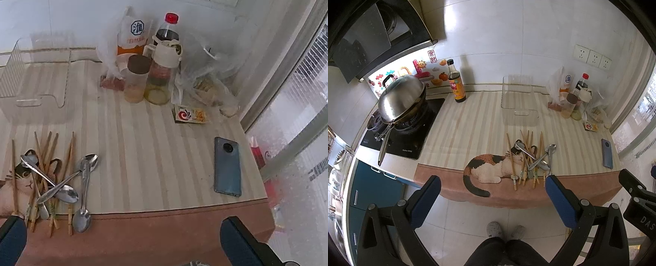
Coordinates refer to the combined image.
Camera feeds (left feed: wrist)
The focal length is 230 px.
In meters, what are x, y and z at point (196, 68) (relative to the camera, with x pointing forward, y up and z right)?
(0.615, 0.176, 0.092)

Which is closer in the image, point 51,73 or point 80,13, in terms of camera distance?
point 80,13

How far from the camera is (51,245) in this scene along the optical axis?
339 mm

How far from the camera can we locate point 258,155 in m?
0.729

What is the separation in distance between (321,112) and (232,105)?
0.249 m

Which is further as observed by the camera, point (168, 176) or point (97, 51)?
point (97, 51)

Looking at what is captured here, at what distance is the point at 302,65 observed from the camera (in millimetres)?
526

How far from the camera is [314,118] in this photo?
0.516m

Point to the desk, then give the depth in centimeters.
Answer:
(163, 159), 51.0 centimeters

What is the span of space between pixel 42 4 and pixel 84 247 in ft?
1.927

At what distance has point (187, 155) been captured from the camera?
53.4 centimetres

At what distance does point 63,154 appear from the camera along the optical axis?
0.455 meters

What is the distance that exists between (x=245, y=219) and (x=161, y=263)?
208 mm

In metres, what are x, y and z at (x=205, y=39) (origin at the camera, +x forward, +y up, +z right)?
(0.686, 0.294, 0.138)

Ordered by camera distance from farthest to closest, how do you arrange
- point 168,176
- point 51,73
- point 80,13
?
point 51,73 > point 80,13 > point 168,176

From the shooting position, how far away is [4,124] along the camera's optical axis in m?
0.457

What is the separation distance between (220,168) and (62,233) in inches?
14.50

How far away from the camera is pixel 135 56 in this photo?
20.68 inches
